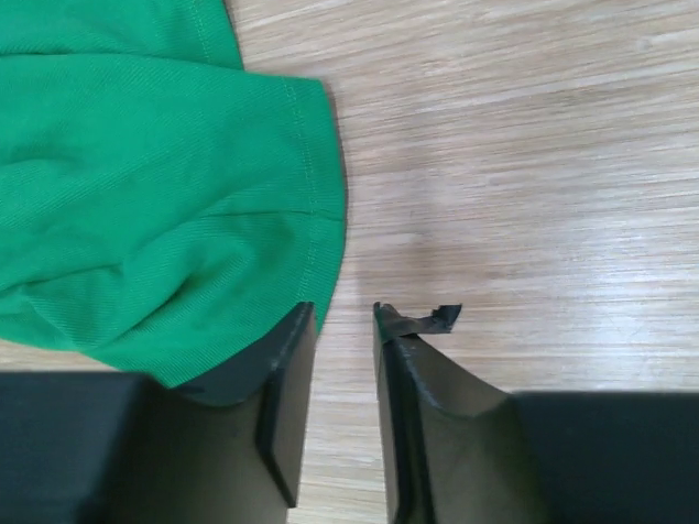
distance from point (483, 206) to point (563, 122)? Use centimetres.
That's roughly 4.5 centimetres.

What distance separates point (563, 122) from the camera? Use centimetres.
Estimated at 17.1 centimetres.

Estimate how far from the lens point (489, 62) is. Use centimetres.
It's 17.7 centimetres away.

Estimate the camera's range to point (483, 206). Use centimetres.
18.3 centimetres or so.

